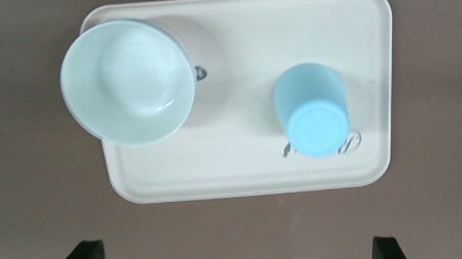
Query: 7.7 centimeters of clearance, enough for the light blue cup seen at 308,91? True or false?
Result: True.
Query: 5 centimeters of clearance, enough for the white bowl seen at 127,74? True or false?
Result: False.
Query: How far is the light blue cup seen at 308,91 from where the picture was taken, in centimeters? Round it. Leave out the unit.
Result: 41
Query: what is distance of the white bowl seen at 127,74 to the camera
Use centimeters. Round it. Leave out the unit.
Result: 45
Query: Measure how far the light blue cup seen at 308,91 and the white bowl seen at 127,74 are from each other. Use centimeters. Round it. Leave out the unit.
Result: 18
